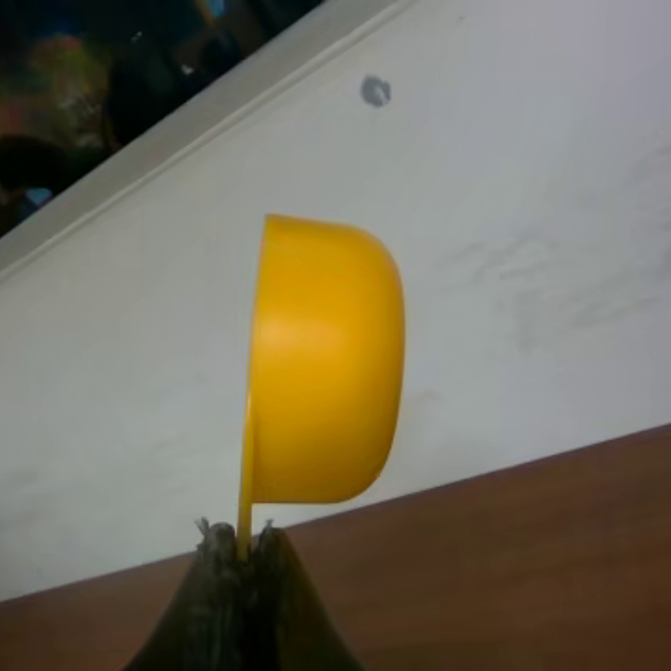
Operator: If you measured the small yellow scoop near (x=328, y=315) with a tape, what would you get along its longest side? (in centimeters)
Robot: 5.1 cm, roughly.
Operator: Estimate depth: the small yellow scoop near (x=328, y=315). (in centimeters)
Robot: Roughly 10.1 cm from the viewpoint.
